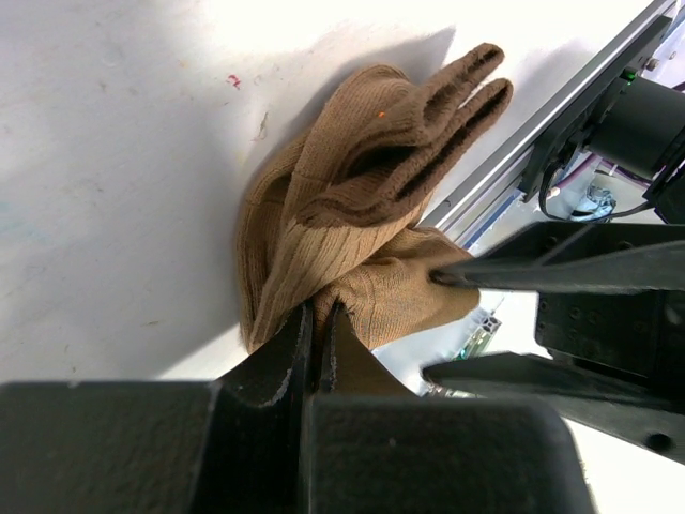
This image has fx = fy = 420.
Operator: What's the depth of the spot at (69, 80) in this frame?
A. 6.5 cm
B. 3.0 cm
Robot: A. 6.5 cm
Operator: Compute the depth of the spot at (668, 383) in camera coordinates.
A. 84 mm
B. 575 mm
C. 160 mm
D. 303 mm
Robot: C. 160 mm
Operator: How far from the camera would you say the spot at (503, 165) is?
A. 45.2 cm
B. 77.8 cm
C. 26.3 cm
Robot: C. 26.3 cm
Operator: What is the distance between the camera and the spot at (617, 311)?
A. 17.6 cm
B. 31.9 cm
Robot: A. 17.6 cm
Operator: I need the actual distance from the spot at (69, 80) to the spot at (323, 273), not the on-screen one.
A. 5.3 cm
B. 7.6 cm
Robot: B. 7.6 cm
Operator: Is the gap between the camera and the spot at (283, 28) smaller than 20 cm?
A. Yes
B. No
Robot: A. Yes
